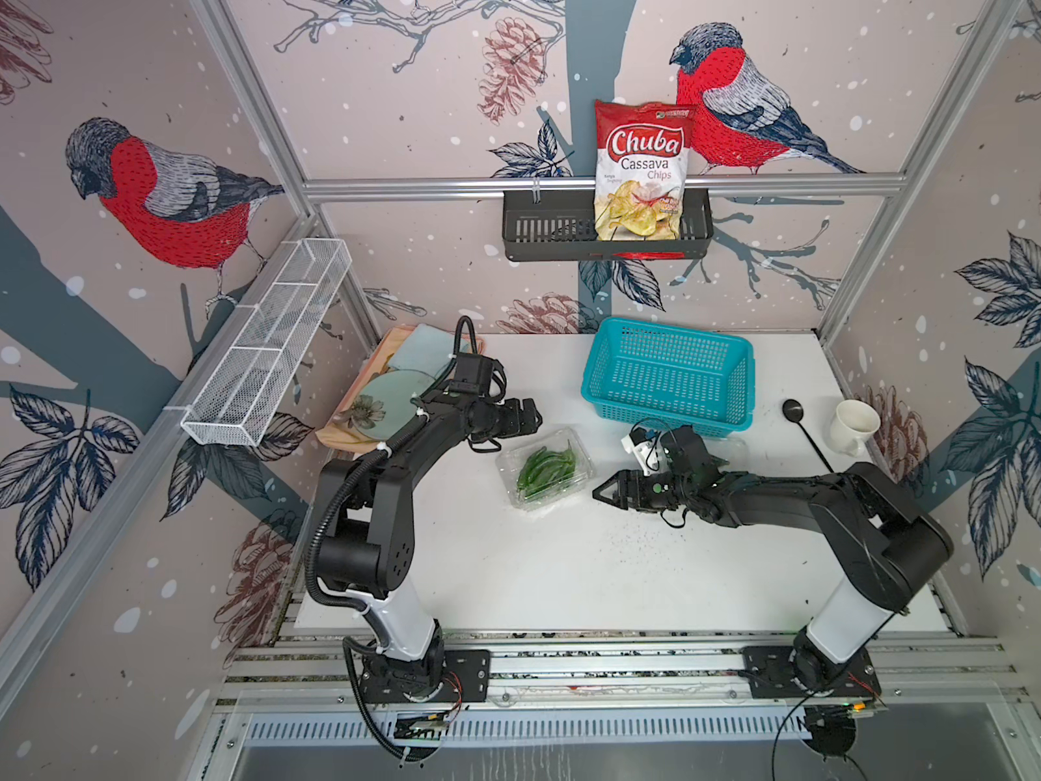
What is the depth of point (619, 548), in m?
0.878
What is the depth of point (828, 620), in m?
0.608
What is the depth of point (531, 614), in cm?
82.1
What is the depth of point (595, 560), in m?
0.869
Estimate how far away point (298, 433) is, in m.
0.961
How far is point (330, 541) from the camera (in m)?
0.478
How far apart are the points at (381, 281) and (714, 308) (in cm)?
82.7
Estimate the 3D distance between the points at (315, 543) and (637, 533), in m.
0.603
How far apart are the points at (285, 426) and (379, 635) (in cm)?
52.9
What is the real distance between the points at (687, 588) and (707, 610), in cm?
4.9
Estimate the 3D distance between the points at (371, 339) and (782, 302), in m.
1.061
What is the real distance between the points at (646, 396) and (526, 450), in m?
0.319
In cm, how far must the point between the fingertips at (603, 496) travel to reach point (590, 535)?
8.2
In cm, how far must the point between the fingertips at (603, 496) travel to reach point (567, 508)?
9.3
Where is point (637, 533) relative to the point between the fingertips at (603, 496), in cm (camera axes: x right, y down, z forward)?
6.6, 7.3, 1.5
